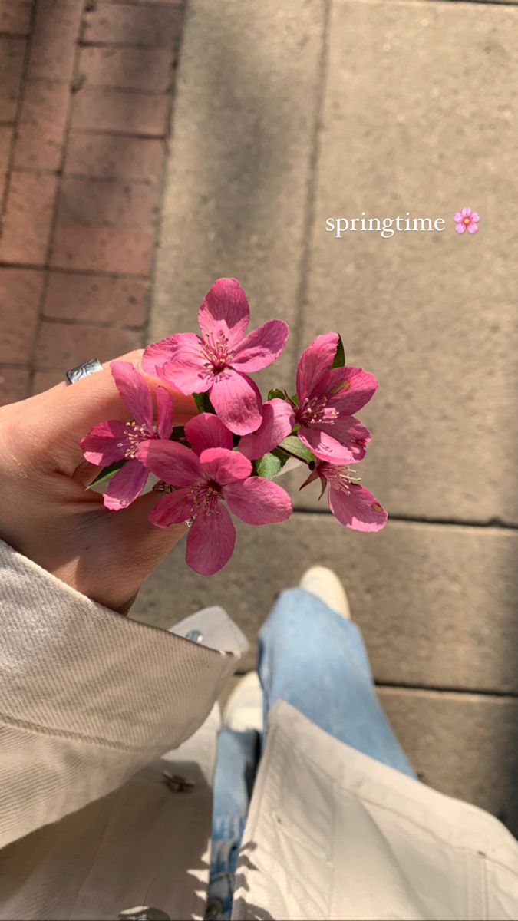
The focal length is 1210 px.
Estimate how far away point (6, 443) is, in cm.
47.3
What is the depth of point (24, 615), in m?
0.480
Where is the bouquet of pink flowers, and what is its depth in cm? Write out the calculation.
Position in the image: (236, 430)
Opposite edges: (81, 443), (355, 419)
Span in pixels = √((355 - 81)² + (443 - 419)²) = 275 px
True span ≈ 9.4 cm
Distance from the camera = focal length · true span / span in pixels = 1210 · 9.4 / 275 = 41.4 cm
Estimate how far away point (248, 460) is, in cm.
39.6
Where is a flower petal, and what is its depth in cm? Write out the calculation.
Position in the image: (133, 392)
Opposite edges: (118, 361), (152, 430)
Span in pixels = √((152 - 118)² + (430 - 361)²) = 77 px
True span ≈ 2.6 cm
Distance from the camera = focal length · true span / span in pixels = 1210 · 2.6 / 77 = 40.9 cm
